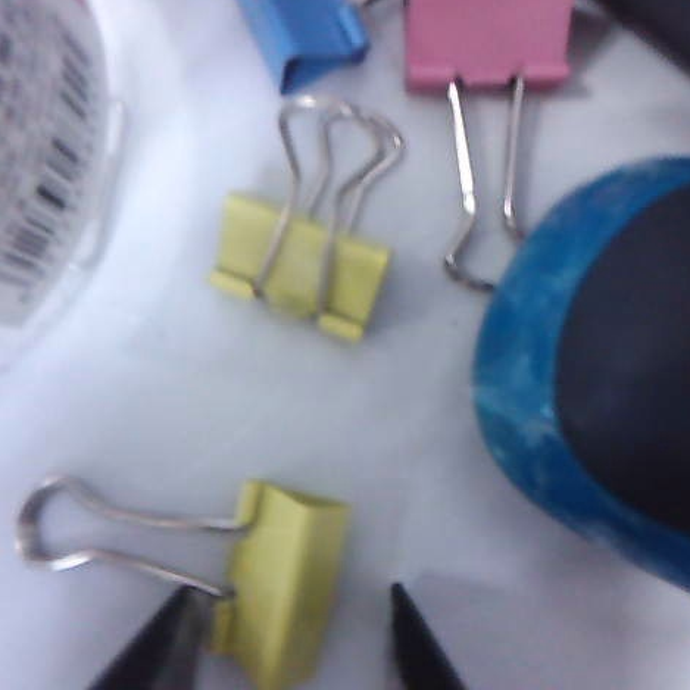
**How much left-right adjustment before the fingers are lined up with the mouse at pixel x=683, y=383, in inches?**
I'd say 1.8 inches to the right.

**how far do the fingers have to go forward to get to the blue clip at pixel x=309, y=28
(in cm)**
Approx. 5.0 centimeters.

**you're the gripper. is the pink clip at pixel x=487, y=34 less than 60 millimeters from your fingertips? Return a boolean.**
False

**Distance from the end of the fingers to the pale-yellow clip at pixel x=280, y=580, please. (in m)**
approx 0.003 meters

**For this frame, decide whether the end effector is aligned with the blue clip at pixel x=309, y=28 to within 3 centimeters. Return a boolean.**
False

